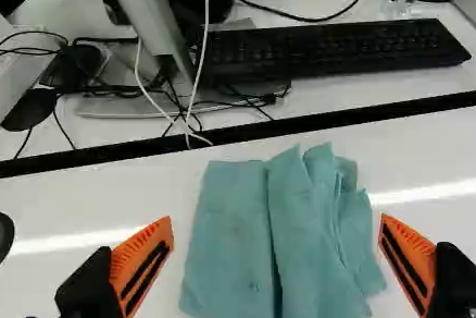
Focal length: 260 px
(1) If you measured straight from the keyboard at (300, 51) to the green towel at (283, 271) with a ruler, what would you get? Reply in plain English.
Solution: The Euclidean distance from the keyboard at (300, 51) to the green towel at (283, 271) measures 32.5cm.
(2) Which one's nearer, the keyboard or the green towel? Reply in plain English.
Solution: Of the keyboard and the green towel, the lower depth value goes to the green towel.
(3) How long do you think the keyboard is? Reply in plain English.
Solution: Lengthwise, the keyboard comes in at around 41.2cm.
